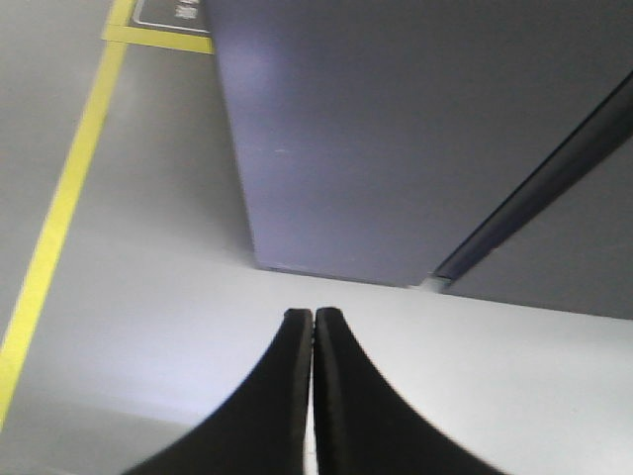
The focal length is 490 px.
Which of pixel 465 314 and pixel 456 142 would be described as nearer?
pixel 456 142

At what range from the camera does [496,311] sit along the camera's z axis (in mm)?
1078

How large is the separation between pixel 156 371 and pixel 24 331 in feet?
1.002

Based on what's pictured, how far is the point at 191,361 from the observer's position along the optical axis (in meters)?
1.033

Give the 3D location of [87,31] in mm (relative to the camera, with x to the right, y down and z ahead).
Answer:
(-629, -533, 1327)

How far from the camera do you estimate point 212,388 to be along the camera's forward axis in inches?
40.07

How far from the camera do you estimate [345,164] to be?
61.9 cm

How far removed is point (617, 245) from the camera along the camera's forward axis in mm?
728

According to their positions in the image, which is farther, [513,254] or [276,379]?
[513,254]

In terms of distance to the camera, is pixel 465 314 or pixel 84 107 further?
pixel 84 107

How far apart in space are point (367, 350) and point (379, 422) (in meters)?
1.006

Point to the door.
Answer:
[397,130]

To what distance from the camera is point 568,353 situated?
41.26 inches

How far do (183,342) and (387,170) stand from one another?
65.2cm

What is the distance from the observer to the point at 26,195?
1160 mm

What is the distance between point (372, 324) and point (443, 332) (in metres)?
0.154

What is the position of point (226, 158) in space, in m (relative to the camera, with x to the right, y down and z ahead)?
(-0.229, -0.167, 1.199)

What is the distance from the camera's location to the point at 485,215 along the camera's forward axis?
27.78 inches
